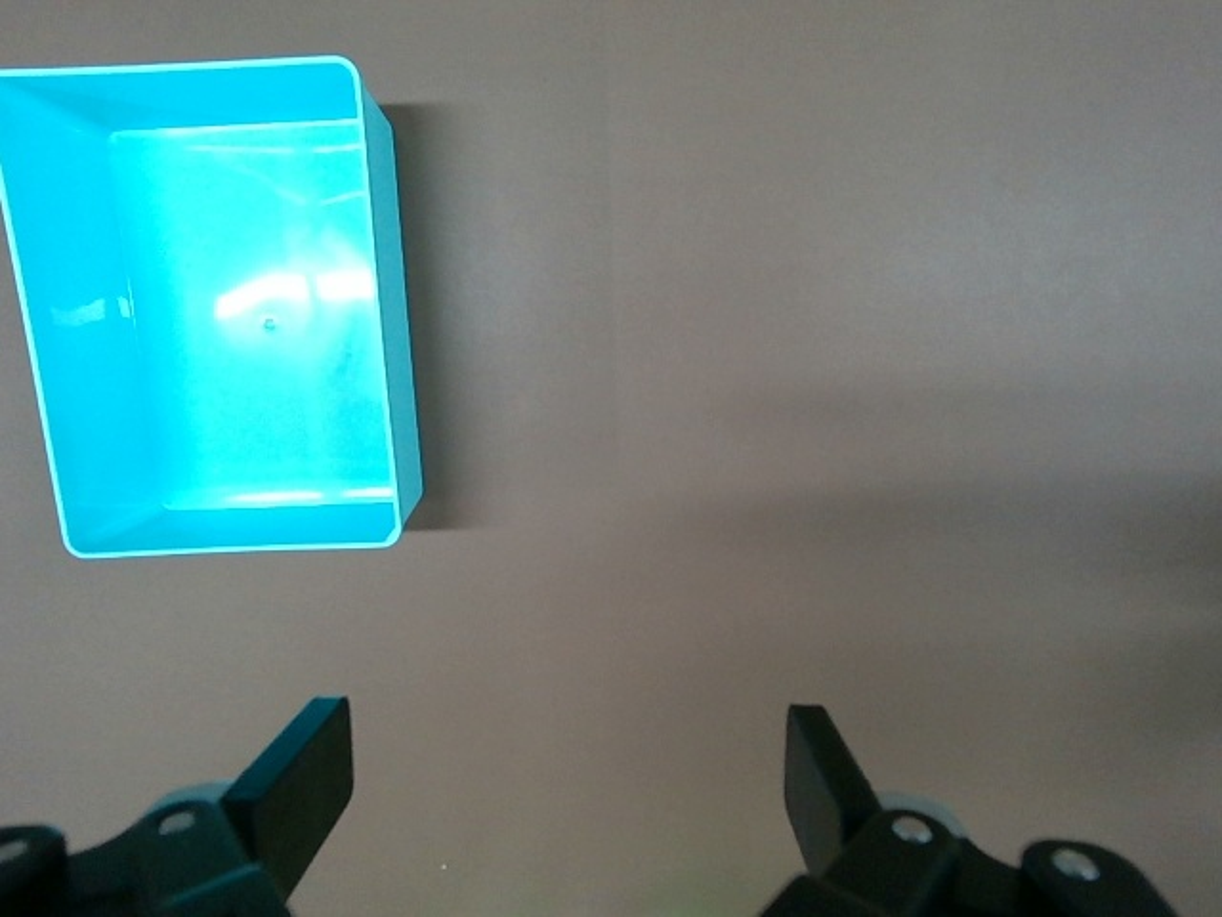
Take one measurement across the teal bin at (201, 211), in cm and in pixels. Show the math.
True size ~ 32.3 cm
Edges: (188, 63), (228, 551)
Apparent size = sqrt((228 - 188)**2 + (551 - 63)**2) = 490 px
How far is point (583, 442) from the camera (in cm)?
60.6
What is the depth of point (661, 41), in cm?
55.2
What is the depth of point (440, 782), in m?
0.658
